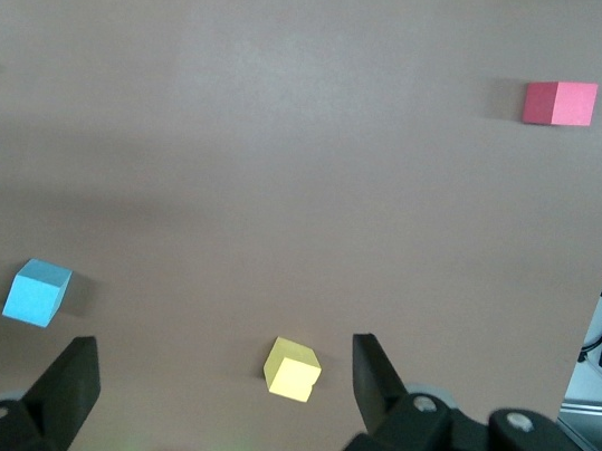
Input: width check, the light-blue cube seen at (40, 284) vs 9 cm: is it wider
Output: no
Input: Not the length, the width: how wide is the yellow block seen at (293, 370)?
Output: ~8.3 cm
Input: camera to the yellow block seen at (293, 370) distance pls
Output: ~63.4 cm
